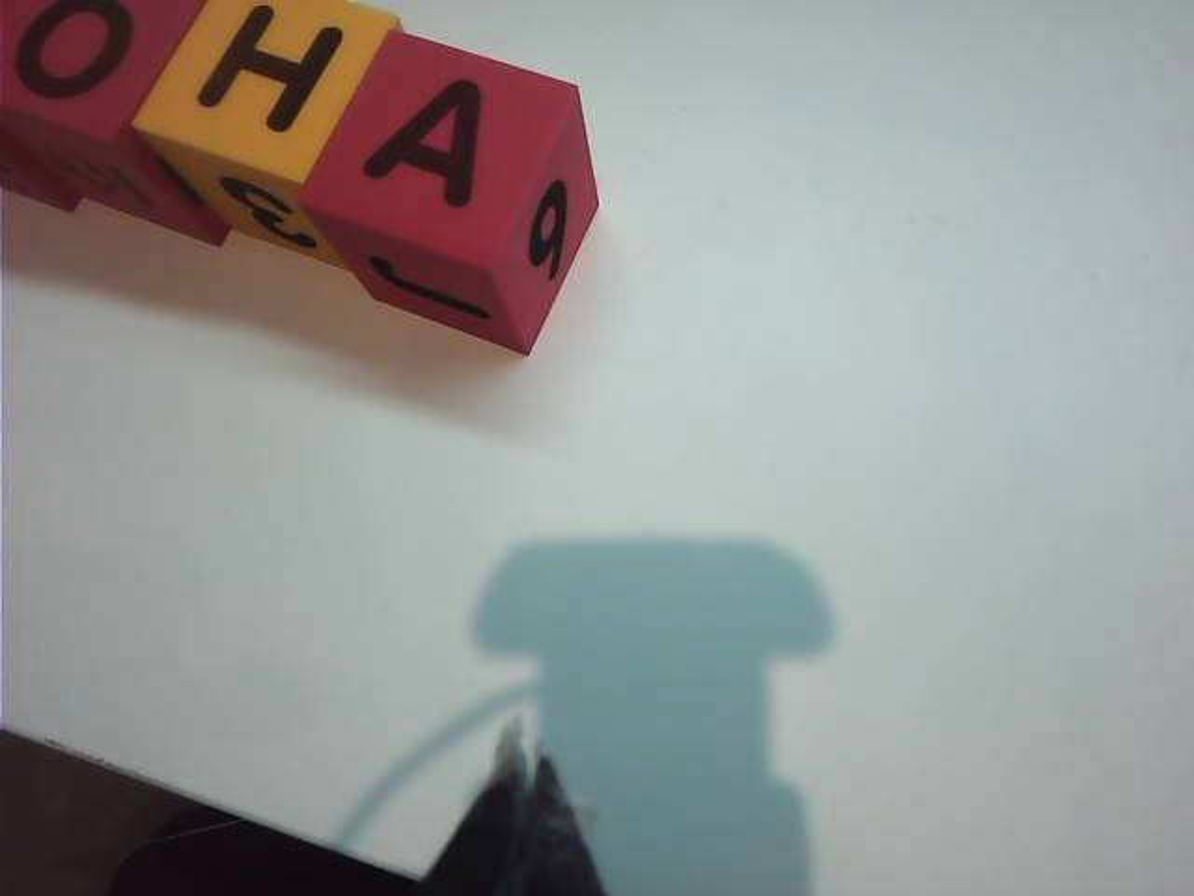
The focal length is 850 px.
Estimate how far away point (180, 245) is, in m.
0.252
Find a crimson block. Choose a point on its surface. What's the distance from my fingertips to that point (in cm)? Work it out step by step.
Where the fingertips would meet: at (528, 775), depth ~ 9.6 cm
Crimson block: at (450, 187), depth ~ 19.2 cm
Ahead = object depth - fingertip depth = 19.2 - 9.6 = 9.6 cm
Right of the fingertips ~ -2.7 cm
Down from the fingertips ~ -9.5 cm
Total distance = sqrt(ahead**2 + right**2 + down**2) = sqrt(9.6**2 + (-2.7)**2 + (-9.5)**2) = 13.8 cm
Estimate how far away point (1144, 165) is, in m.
0.237
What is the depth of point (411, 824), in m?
0.205
